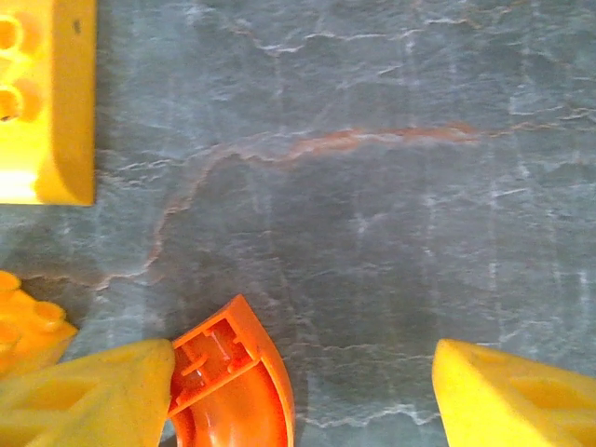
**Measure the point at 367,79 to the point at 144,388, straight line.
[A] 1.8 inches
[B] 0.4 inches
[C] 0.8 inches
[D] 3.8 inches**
D

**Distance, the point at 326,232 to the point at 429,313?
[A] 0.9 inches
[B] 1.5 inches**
B

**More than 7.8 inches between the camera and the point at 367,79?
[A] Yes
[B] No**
B

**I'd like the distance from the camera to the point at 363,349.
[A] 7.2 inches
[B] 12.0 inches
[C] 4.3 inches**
C

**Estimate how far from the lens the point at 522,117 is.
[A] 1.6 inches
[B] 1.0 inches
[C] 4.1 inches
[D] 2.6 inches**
C

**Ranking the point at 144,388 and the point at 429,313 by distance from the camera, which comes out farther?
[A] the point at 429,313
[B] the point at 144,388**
A

